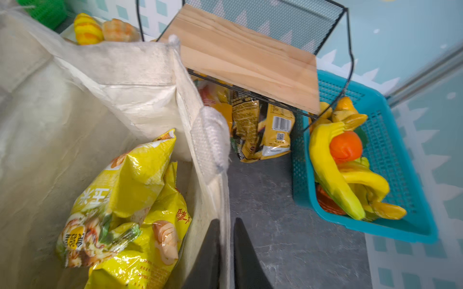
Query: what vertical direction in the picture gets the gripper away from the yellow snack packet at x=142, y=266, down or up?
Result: up
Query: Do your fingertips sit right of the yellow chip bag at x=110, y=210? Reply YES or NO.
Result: YES
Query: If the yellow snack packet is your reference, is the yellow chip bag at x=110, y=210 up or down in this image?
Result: up
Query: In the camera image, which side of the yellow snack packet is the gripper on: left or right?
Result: right
